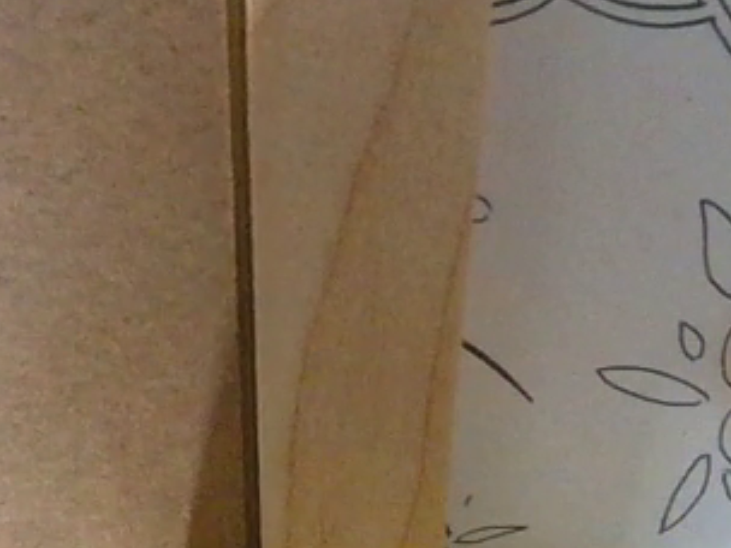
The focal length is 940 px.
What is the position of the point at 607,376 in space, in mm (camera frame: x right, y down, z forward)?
(22, 9, 90)

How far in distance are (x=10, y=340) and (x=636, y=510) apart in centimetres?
6.4

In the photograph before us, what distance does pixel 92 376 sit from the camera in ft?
0.275

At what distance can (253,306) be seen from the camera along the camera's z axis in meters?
0.076

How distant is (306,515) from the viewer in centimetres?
8.3

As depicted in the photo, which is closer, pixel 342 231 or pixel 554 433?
pixel 342 231

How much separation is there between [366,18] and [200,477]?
47 millimetres

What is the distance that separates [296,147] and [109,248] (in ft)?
0.067

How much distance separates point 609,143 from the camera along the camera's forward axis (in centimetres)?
7.9

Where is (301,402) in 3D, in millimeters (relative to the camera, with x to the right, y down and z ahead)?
(-5, 11, 78)

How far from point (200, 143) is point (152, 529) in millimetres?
40

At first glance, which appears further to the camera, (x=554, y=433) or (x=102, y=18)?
(x=554, y=433)

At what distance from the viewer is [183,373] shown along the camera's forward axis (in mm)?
85

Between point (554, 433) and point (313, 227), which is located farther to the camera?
point (554, 433)

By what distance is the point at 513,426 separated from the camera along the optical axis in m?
0.092

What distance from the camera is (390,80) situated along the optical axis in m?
0.068

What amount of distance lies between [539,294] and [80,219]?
40 mm

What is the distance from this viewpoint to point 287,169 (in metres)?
0.069

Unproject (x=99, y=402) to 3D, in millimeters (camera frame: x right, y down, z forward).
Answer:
(-24, 12, 85)

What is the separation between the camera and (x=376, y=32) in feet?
0.218
